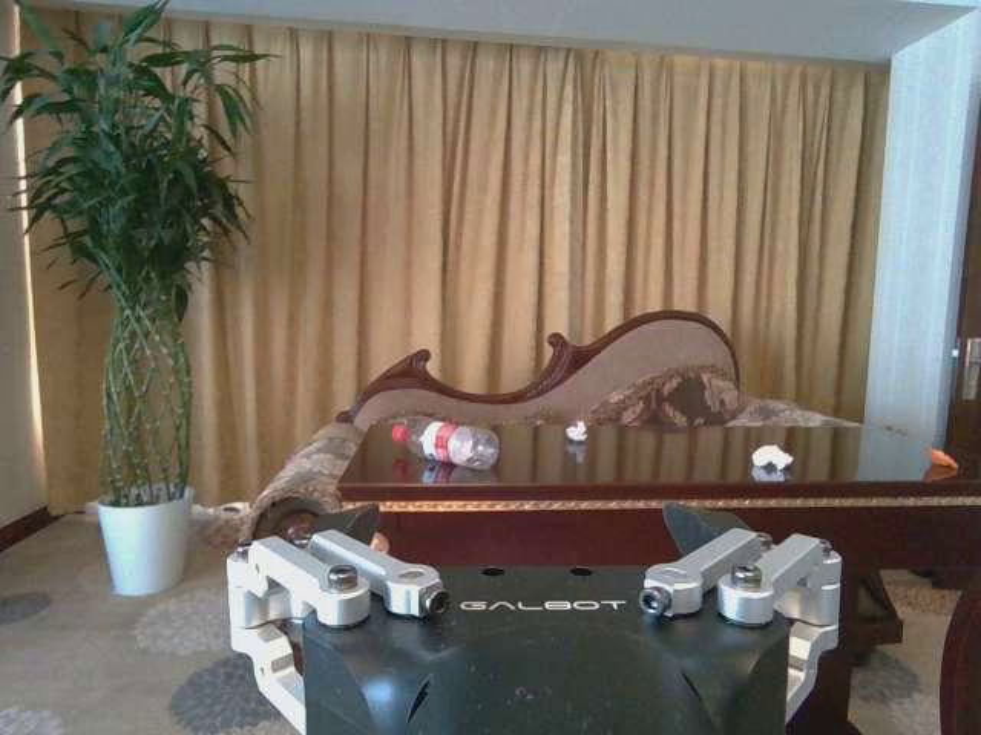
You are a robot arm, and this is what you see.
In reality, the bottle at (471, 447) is 6.6 centimetres wide.
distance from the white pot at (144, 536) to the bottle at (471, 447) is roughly 181.3 centimetres
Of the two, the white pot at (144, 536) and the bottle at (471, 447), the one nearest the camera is the bottle.
